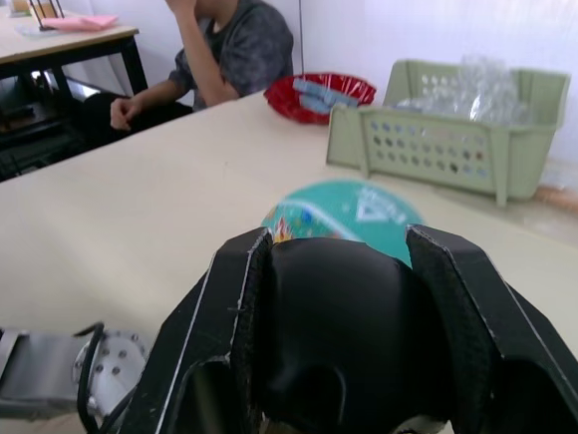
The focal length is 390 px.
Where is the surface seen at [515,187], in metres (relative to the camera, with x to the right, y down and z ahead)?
(0.290, -0.038, 0.488)

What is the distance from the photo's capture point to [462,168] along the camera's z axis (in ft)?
1.69

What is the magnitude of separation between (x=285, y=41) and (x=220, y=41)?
0.22m

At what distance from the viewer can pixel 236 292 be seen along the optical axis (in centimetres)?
6.6

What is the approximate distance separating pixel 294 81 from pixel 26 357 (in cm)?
72.7

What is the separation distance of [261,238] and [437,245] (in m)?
0.04

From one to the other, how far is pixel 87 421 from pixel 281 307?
27.6cm

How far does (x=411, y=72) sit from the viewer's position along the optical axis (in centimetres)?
70.5

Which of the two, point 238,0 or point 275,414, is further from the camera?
point 238,0

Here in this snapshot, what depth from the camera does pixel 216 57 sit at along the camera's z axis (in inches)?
47.26

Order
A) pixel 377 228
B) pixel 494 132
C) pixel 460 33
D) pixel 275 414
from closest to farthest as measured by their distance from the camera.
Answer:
pixel 275 414 < pixel 377 228 < pixel 494 132 < pixel 460 33

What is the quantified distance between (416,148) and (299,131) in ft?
0.90

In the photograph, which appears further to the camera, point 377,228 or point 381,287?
point 377,228

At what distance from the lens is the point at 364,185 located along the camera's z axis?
12.24 inches

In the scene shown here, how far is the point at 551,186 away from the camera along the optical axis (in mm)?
505

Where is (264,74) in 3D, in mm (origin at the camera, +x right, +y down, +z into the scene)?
(-69, -397, 1090)

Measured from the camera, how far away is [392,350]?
67mm

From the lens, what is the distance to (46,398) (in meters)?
0.28

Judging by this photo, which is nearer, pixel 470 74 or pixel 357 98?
pixel 470 74

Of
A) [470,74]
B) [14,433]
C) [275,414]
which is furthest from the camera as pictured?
[470,74]

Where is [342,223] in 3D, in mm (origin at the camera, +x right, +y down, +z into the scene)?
(38, 5, 282)

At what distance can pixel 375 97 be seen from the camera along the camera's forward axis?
833 mm

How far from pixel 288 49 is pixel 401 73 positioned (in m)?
0.49
